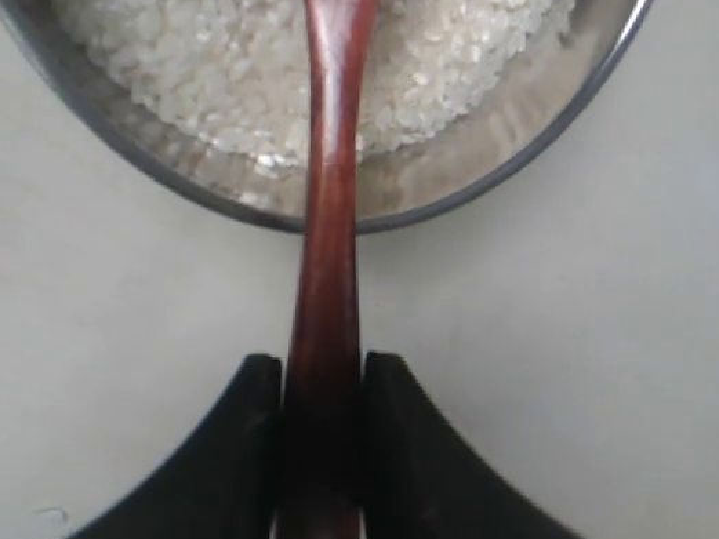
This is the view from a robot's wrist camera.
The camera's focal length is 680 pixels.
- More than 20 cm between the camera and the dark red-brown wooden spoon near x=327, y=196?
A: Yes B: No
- B
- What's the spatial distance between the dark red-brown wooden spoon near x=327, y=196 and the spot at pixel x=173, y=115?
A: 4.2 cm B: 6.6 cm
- A
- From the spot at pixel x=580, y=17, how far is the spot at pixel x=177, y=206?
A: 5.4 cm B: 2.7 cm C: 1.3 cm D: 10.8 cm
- D
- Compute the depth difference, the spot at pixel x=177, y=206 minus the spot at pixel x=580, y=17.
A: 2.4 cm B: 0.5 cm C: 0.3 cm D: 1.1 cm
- A
